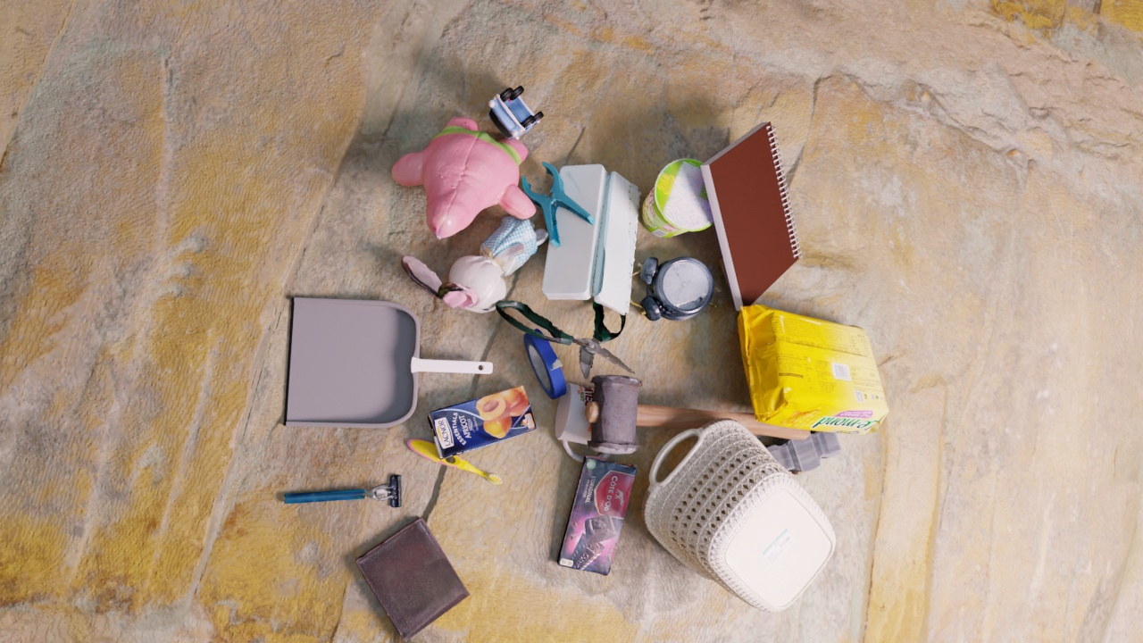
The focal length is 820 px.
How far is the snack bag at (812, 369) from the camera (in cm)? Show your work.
Opposite edges: (744, 369), (877, 369)
Physical size ≈ 18.2 cm
Size in pixels = 877 - 744 = 133 px
Depth = focal length · physical size / size in pixels = 820 · 18.2 / 133 = 112.2 cm
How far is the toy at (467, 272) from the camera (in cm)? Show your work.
Opposite edges: (417, 284), (548, 233)
Physical size ≈ 18.5 cm
Size in pixels = √((548 - 417)² + (284 - 233)²) = 141 px
Depth = focal length · physical size / size in pixels = 820 · 18.5 / 141 = 107.6 cm
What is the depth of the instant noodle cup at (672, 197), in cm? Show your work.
Opposite edges: (677, 159), (676, 235)
Physical size ≈ 10.5 cm
Size in pixels = √((677 - 676)² + (235 - 159)²) = 76 px
Depth = focal length · physical size / size in pixels = 820 · 10.5 / 76 = 113.3 cm
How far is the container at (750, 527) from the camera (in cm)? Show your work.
Opposite edges: (663, 446), (805, 590)
Physical size ≈ 25.4 cm
Size in pixels = √((805 - 663)² + (590 - 446)²) = 202 px
Depth = focal length · physical size / size in pixels = 820 · 25.4 / 202 = 103.1 cm
